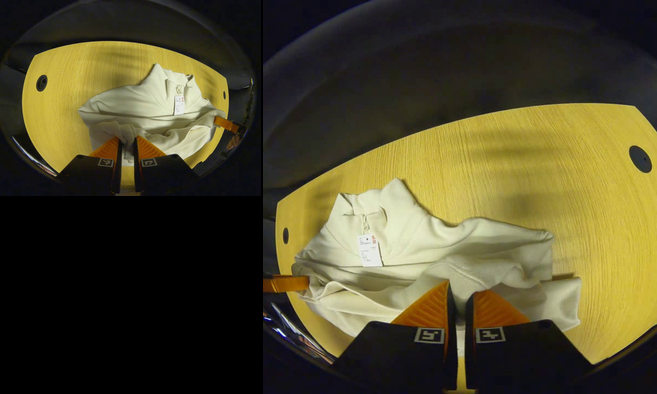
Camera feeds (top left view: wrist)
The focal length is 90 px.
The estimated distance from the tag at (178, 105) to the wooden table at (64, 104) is 27 cm.
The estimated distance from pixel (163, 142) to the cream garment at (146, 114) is 8 cm.
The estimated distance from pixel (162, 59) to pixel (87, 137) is 29 cm.
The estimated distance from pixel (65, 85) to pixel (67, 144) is 18 cm.
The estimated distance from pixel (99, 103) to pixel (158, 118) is 12 cm.
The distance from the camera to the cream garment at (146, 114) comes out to 17 cm.
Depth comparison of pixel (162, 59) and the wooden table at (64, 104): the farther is pixel (162, 59).
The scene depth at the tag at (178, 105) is 18 cm.
